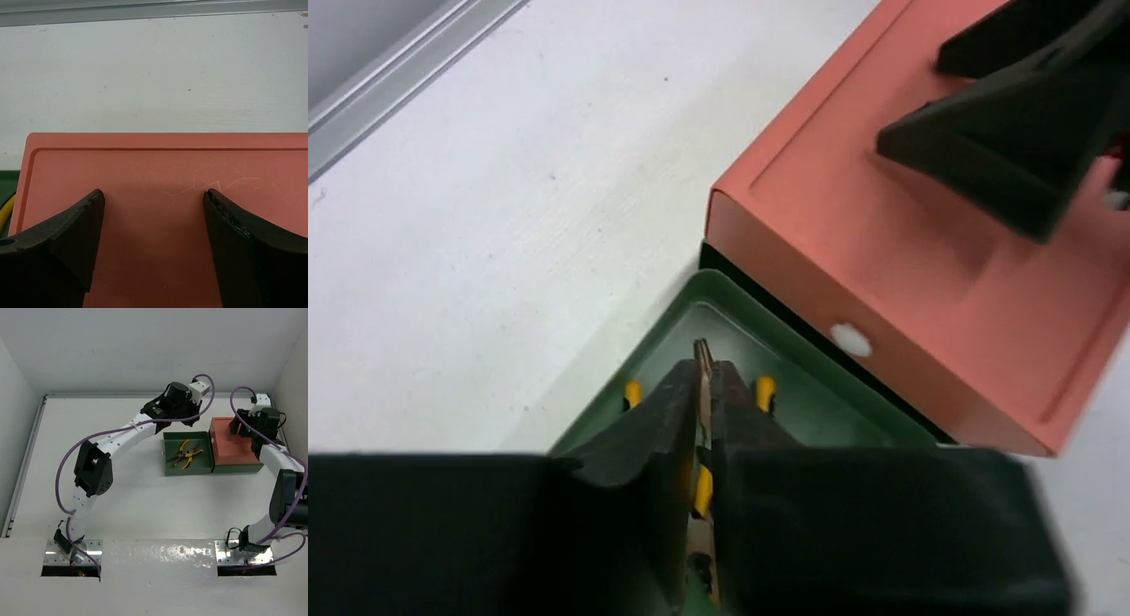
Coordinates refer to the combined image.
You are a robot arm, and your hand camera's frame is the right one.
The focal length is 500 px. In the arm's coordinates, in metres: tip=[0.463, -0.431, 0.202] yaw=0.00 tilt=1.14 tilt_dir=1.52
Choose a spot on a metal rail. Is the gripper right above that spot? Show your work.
Metal rail: pixel (398, 77)
Going straight down, the gripper lands at: (683, 410)
Error right in the image ≈ -0.209 m
Error up in the image ≈ 0.233 m
Image right, in the arm's axes = (cos(yaw), sin(yaw)) = (cos(0.00), sin(0.00)) = (1.000, 0.000)
Image up, in the arm's axes = (-sin(yaw), cos(yaw)) = (0.000, 1.000)
Move = error right * image right + error up * image up = -0.209 * (1.000, 0.000) + 0.233 * (0.000, 1.000) = (-0.209, 0.233) m
New position = tip + move = (0.463, -0.431) + (-0.209, 0.233) = (0.254, -0.198) m
Distance to move = sqrt((-0.209)^2 + 0.233^2) = 0.313 m
Lined up (within 0.02 m)? 0.313 >= 0.02, so no
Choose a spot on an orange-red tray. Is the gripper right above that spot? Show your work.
Orange-red tray: pixel (886, 257)
Going straight down, the gripper lands at: (683, 410)
Error right in the image ≈ 0.082 m
Error up in the image ≈ 0.057 m
Image right, in the arm's axes = (cos(yaw), sin(yaw)) = (cos(0.00), sin(0.00)) = (1.000, 0.000)
Image up, in the arm's axes = (-sin(yaw), cos(yaw)) = (0.000, 1.000)
Move = error right * image right + error up * image up = 0.082 * (1.000, 0.000) + 0.057 * (0.000, 1.000) = (0.082, 0.057) m
New position = tip + move = (0.463, -0.431) + (0.082, 0.057) = (0.545, -0.374) m
Distance to move = sqrt(0.082^2 + 0.057^2) = 0.100 m
Lined up (within 0.02 m)? 0.100 >= 0.02, so no
